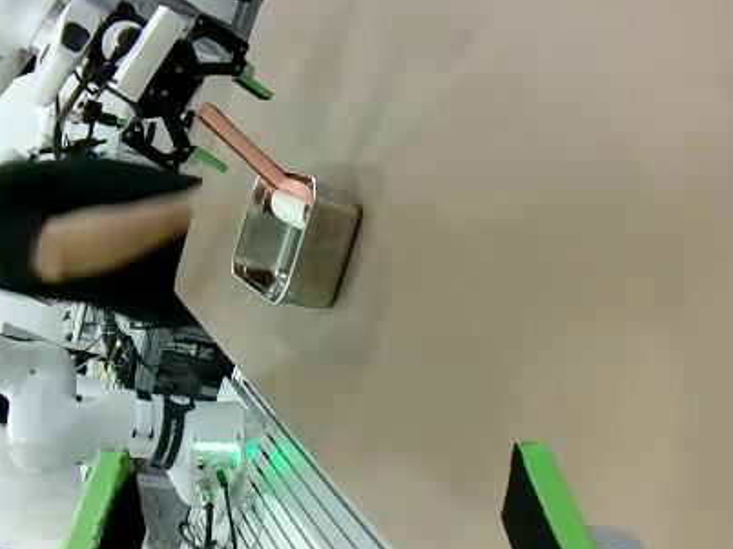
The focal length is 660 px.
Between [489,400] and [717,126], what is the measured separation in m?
0.215

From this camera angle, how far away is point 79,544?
101 mm

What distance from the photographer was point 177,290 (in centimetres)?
114.5

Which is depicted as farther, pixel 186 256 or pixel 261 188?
pixel 186 256

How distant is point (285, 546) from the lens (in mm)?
887

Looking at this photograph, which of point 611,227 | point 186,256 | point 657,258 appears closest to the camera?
point 657,258

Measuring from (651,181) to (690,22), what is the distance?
9.8 centimetres

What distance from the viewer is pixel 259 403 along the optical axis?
3.534ft

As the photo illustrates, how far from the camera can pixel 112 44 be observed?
1.611ft

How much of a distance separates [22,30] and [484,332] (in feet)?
1.469

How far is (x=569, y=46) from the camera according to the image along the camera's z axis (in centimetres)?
42.0

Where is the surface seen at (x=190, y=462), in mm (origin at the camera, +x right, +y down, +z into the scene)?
(-288, 309, 1032)

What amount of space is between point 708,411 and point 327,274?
1.267ft

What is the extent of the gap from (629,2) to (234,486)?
3.069 feet

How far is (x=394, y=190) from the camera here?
57.7 cm

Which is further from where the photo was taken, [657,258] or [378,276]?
[378,276]

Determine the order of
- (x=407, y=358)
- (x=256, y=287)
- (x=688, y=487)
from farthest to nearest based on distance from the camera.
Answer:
1. (x=256, y=287)
2. (x=407, y=358)
3. (x=688, y=487)

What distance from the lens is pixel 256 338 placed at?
0.773 meters

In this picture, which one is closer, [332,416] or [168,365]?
[332,416]

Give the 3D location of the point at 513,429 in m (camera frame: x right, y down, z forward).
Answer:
(0.089, 0.093, 0.387)

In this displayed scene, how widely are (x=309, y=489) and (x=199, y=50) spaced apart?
1.924 feet

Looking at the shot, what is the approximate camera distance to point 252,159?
0.628 m

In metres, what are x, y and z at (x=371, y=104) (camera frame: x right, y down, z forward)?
(0.005, -0.172, 0.657)
